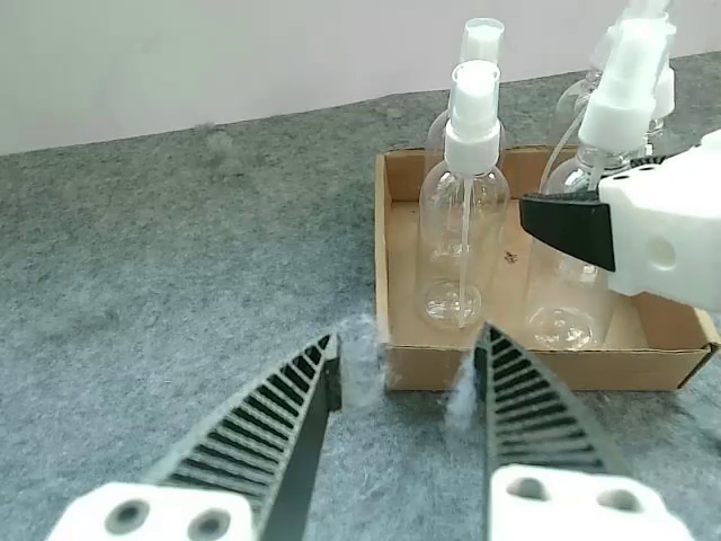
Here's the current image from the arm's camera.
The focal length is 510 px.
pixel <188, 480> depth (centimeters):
8
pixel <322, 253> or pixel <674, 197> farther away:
pixel <322, 253>
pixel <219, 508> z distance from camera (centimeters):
7
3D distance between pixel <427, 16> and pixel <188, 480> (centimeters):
41
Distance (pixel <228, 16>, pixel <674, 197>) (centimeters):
34
